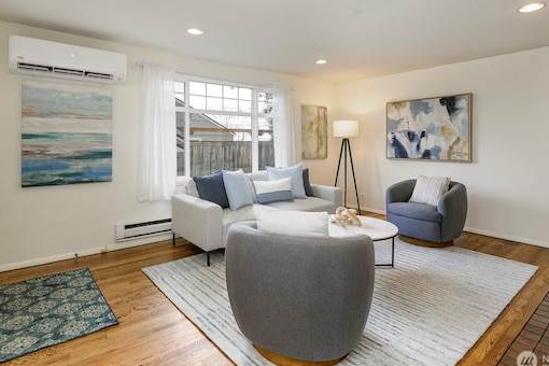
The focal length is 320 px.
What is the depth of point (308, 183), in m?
4.383
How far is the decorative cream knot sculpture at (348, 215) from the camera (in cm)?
303.7
